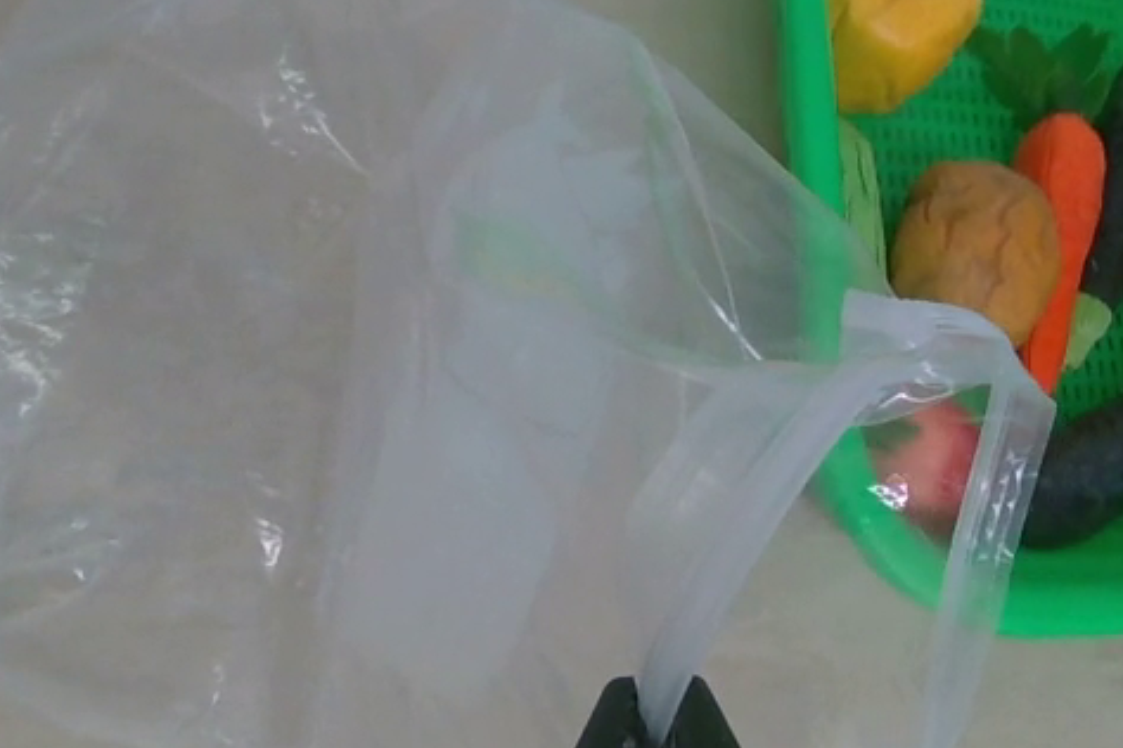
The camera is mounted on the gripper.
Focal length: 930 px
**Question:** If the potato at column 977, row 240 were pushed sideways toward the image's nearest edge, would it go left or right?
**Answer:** Right

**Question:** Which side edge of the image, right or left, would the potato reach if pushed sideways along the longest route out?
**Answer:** Left

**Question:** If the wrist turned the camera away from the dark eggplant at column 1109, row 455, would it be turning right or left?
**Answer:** Left

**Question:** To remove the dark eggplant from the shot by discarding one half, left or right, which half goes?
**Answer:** Right

